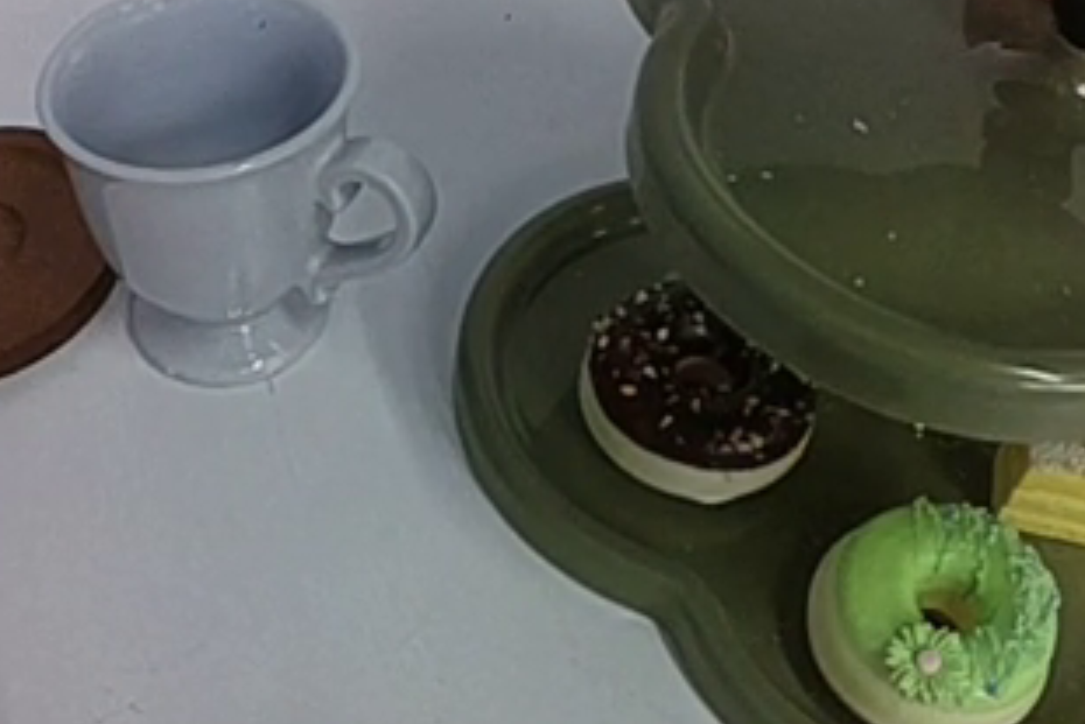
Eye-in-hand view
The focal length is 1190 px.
The straight-line distance between the green doughnut cake located at x=929, y=603 and the white mug located at x=197, y=96 is 251 millimetres.
Looking through the camera, the white mug is about 318 millimetres away.
The width of the green doughnut cake is 67 millimetres.
